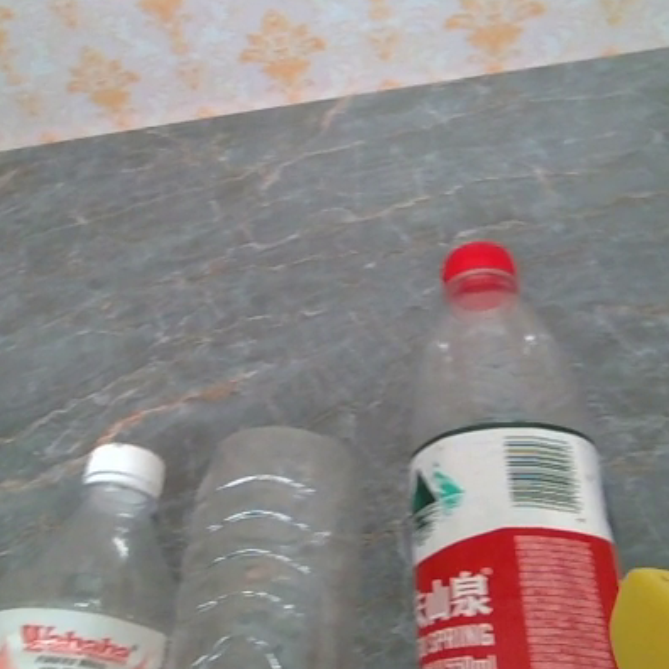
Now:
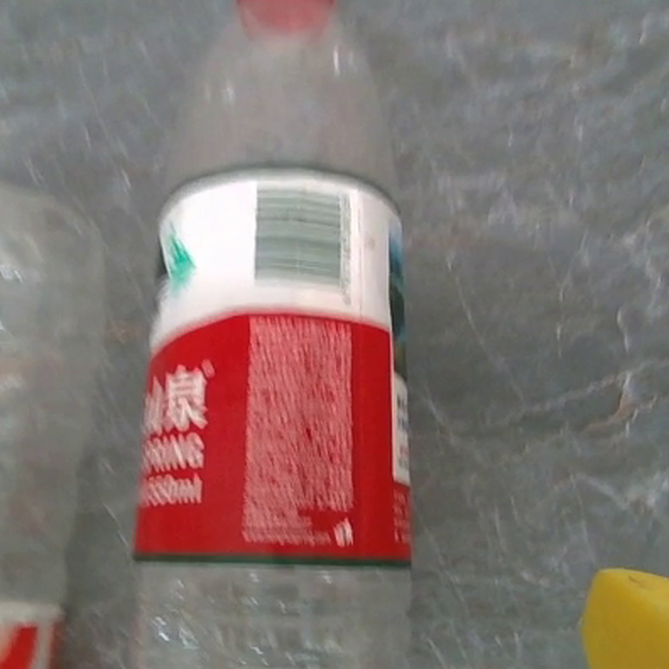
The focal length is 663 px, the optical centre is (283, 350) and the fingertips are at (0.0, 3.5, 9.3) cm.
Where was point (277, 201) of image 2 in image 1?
[521, 448]
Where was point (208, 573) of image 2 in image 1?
out of view
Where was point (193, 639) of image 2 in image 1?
out of view
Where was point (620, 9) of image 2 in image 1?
out of view
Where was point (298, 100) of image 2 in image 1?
[516, 373]
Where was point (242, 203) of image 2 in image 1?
[495, 449]
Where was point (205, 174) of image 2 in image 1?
[461, 429]
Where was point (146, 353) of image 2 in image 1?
[397, 560]
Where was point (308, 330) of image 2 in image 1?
[559, 542]
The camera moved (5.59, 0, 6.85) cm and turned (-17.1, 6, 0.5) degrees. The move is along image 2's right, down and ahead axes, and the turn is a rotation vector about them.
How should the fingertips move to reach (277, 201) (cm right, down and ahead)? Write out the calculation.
Same point in image 1: (521, 448)
Lens distortion: small
With the camera's turn undone = (521, 448) rotated by (17.1, -6, -0.5) degrees = (445, 247)
Shift in x = 445 - 277 = 168 px
Pixels from centre = 445 - 283 = 162 px
Depth = (focal length · move right - pixels from centre · move ahead) / shift = (663 · 5.59 - 162 · 6.85) / 168 = (3706.17 - 1109.7) / 168 = 2596.47 / 168 = 15.5 cm
Right of the camera = (x - centre x) · depth / focal length = (277 - 283) · 15.5 / 663 = -0.1 cm
Down from the camera = (y - centre y) · depth / focal length = (201 - 350) · 15.5 / 663 = -3.5 cm
Offset = (right, down, depth) - fingertips = (-0.1, -3.5, 15.5) - (0.0, 3.5, 9.3) = (-0.1, -7.0, 6.2) cm
Between the fingers? no
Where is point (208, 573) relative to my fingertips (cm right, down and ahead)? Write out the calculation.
Same point in image 1: out of view, so can't triangulate
Depth by eye ≈ 13.2 cm
Right of the camera = (x - centre x) · depth / focal length = (208 - 283) · 13.2 / 663 = -1.5 cm
Down from the camera = (y - centre y) · depth / focal length = (573 - 350) · 13.2 / 663 = 4.4 cm
Offset = (right, down, depth) - fingertips = (-1.5, 4.4, 13.2) - (0.0, 3.5, 9.3) = (-1.5, 0.9, 3.9) cm
Between the fingers? no
